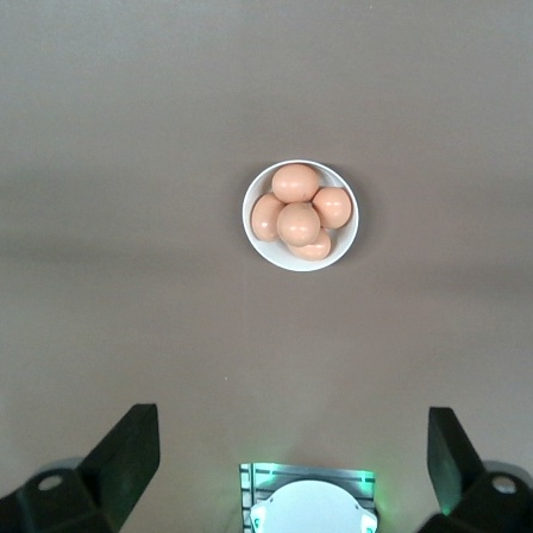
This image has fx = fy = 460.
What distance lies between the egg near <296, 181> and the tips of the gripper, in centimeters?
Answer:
Distance is 32.0 cm.
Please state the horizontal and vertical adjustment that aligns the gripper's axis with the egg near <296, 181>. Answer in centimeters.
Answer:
The gripper should go 1.7 cm left and 9.2 cm up.
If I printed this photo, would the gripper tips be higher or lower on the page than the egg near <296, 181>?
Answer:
In the photo, the gripper tips appear lower than the egg near <296, 181>.
